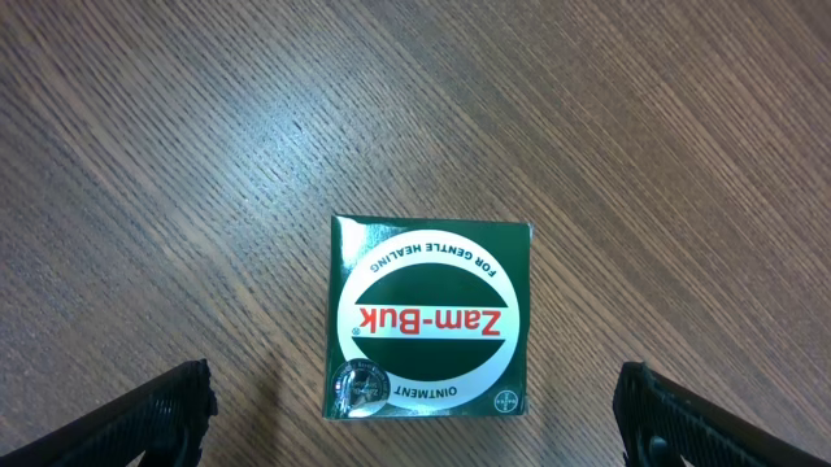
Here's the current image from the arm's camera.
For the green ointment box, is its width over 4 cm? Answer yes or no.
yes
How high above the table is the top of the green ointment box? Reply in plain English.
Measured up from the table, the highest point of the green ointment box is at 2.9 cm.
